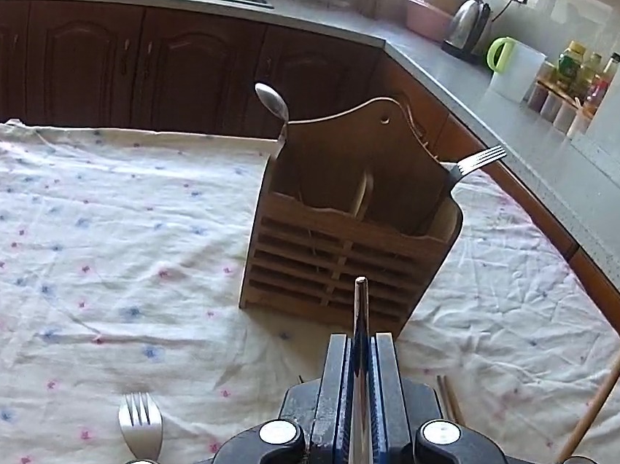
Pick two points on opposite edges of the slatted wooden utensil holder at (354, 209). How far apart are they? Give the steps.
Actual size ≈ 14.5 cm
Edge pixels: (260, 192), (459, 231)
Apparent size = √((459 − 260)² + (231 − 192)²) = 203 px
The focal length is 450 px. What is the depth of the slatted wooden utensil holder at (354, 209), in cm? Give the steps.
Depth = focal length × actual size ÷ apparent size = 450 × 14.5 ÷ 203 = 32.1 cm
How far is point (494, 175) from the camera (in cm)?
82.9
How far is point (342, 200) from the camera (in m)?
0.372
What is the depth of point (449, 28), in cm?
148.8
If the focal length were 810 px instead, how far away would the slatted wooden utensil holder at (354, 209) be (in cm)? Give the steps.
Depth = focal length × actual size ÷ apparent size = 810 × 14.5 ÷ 203 = 57.9 cm
